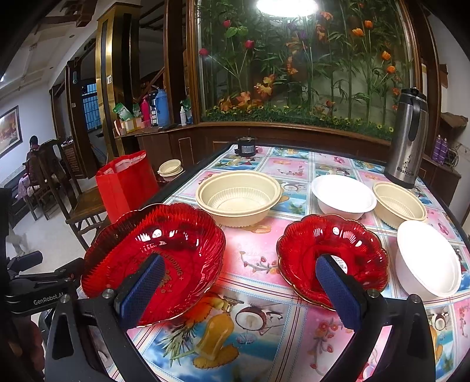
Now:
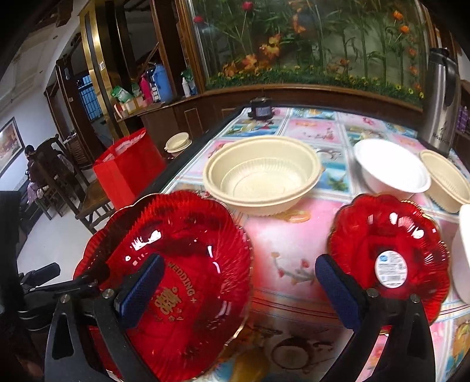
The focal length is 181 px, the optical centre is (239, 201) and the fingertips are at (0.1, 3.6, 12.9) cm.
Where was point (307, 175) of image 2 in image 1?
[270, 200]
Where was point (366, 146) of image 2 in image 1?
[324, 181]
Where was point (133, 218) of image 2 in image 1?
[138, 220]
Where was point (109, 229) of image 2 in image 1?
[118, 226]
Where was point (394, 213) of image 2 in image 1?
[336, 228]
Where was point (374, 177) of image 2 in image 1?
[323, 203]
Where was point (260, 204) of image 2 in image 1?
[234, 215]
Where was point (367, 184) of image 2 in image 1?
[320, 208]
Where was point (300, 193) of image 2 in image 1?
[263, 210]
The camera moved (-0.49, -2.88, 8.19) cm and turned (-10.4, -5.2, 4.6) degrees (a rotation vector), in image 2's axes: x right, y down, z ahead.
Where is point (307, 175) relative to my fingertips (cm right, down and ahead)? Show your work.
Same point in image 1: (270, 200)
Lens distortion: too large to triangulate
Depth by eye ≈ 21.7 cm
Right of the camera ≈ 8.7 cm
Down from the camera ≈ -3.3 cm
From the fingertips = (right, down, depth) - fingertips = (8.7, -3.3, 21.7) - (0.1, 3.6, 12.9) = (8.6, -6.9, 8.8) cm
Between the fingers? no
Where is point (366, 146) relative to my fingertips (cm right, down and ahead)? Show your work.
Same point in image 1: (324, 181)
Lens distortion: too large to triangulate
Depth by eye ≈ 21.8 cm
Right of the camera ≈ 19.5 cm
Down from the camera ≈ -8.5 cm
From the fingertips = (right, down, depth) - fingertips = (19.5, -8.5, 21.8) - (0.1, 3.6, 12.9) = (19.4, -12.1, 8.9) cm
Between the fingers? no
